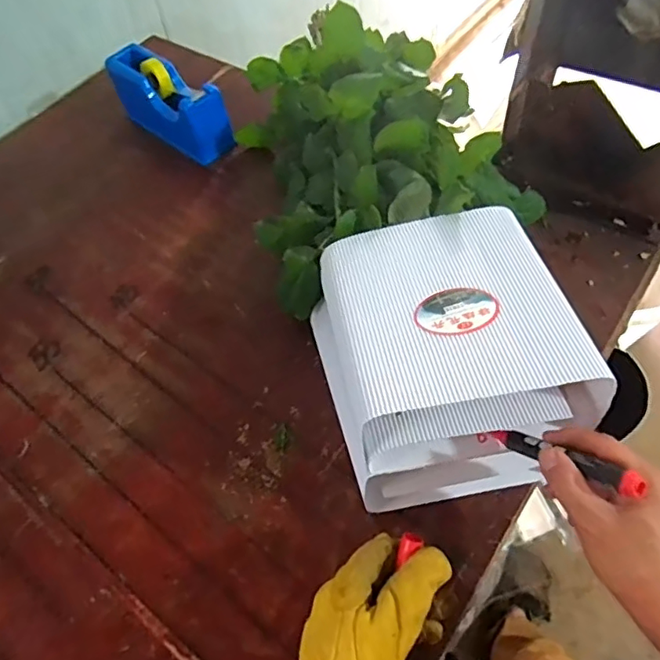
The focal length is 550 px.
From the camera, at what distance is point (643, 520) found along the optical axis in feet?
1.132

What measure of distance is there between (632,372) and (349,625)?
0.473m

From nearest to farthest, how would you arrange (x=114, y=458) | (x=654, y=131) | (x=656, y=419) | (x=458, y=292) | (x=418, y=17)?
1. (x=458, y=292)
2. (x=114, y=458)
3. (x=654, y=131)
4. (x=656, y=419)
5. (x=418, y=17)

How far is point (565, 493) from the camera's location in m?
0.368

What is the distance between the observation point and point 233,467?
0.548m

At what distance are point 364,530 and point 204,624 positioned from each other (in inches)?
6.27

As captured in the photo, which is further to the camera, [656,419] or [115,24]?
[656,419]

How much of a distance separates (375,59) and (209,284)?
36.7 cm

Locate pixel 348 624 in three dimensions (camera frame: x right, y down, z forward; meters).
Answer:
(0.013, 0.204, 0.378)

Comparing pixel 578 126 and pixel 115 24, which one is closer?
pixel 578 126

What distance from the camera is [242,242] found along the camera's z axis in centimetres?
72.1

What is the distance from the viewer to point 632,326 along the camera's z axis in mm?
1124

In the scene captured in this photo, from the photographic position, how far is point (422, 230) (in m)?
0.521

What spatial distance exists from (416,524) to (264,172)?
1.728ft

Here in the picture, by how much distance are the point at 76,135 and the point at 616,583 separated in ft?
2.978

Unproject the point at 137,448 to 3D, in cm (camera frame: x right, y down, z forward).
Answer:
(-20.0, 12.3, 56.7)

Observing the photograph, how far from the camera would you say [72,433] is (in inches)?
22.79

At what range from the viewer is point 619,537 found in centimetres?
34.4

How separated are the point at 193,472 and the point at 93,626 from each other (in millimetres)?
153

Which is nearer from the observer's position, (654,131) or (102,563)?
(102,563)

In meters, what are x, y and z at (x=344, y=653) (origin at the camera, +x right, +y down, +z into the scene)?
(0.010, 0.221, 0.372)

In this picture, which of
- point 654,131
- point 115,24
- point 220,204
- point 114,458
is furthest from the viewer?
point 115,24

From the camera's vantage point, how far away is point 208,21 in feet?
3.989
